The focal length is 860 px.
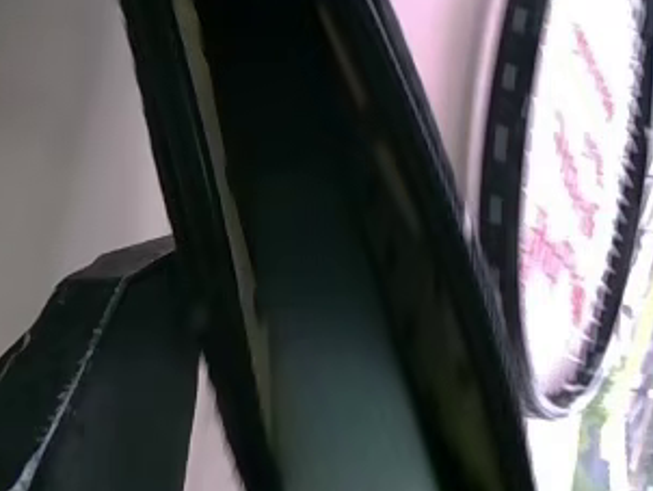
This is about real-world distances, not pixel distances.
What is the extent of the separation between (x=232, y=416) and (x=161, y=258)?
0.018m

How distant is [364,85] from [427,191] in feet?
0.041

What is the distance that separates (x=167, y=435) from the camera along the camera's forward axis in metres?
0.089

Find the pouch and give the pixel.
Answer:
(303, 210)

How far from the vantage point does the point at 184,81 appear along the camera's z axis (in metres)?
0.084

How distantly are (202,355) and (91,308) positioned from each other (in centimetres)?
2.4

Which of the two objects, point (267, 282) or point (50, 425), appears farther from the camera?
point (267, 282)

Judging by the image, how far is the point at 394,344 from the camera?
0.088 m

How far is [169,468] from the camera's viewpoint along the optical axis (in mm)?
90

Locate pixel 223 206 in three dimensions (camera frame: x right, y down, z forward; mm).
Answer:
(-10, -4, 86)

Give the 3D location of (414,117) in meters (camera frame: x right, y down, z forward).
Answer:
(0.009, -0.013, 0.085)

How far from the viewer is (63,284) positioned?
83mm

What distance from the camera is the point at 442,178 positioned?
0.088m

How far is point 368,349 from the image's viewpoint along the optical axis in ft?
0.289

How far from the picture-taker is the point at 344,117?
0.274ft

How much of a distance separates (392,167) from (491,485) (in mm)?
36
